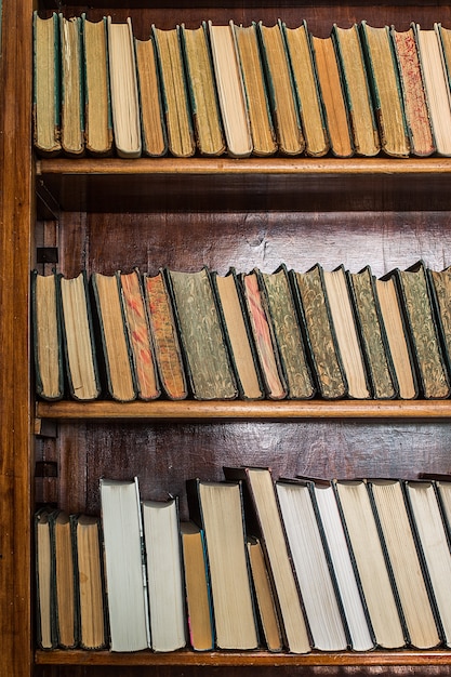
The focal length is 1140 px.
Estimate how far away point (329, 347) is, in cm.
147.8
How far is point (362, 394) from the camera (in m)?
1.474
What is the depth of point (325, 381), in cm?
146.8
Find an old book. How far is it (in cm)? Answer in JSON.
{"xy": [274, 549], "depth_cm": 145.0}
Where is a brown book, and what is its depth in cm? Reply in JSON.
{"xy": [96, 88], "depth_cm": 150.3}
